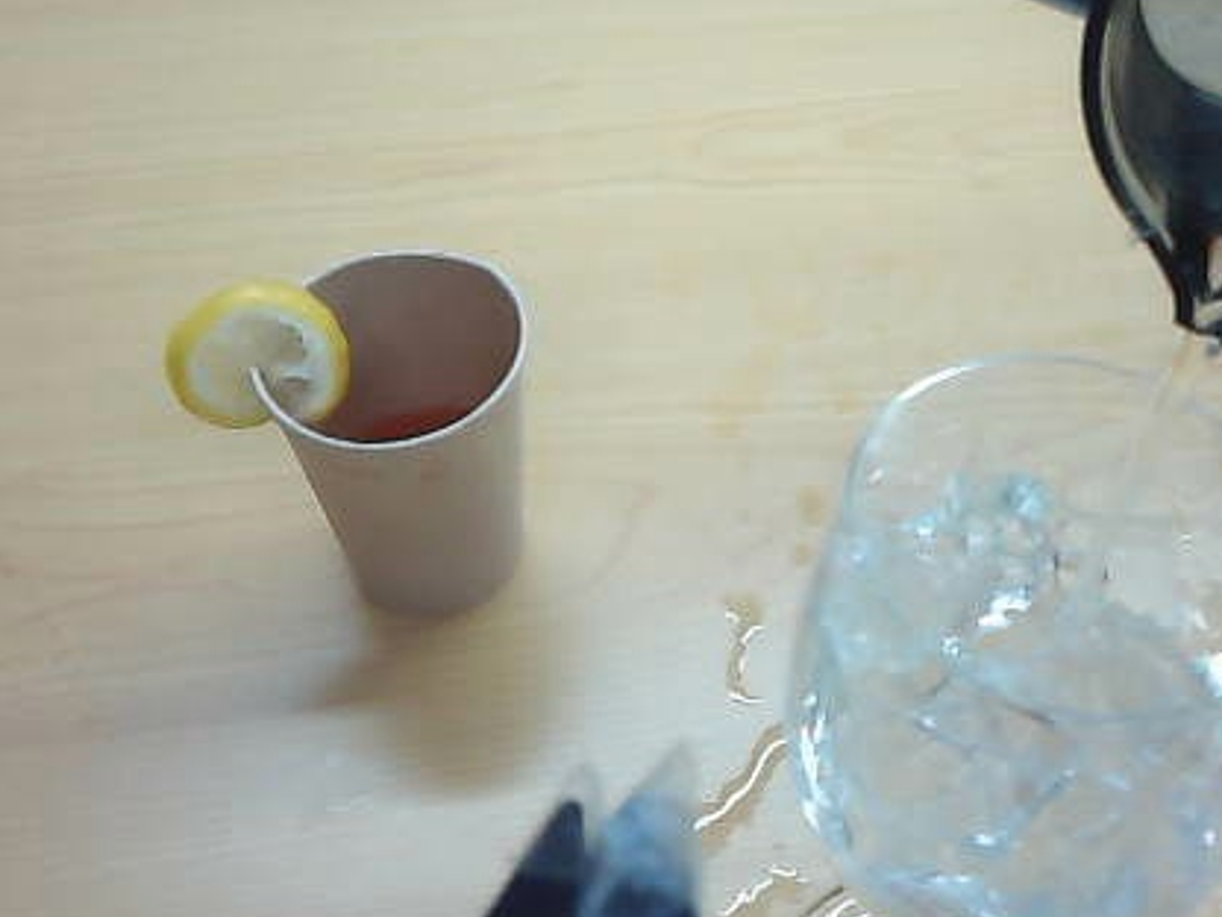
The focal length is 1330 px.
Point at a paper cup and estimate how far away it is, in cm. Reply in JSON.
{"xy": [412, 468], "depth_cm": 34.4}
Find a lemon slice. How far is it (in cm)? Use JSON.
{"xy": [268, 327], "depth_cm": 35.3}
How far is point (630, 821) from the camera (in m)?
0.362
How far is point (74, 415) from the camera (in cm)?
46.2
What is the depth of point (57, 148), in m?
0.568
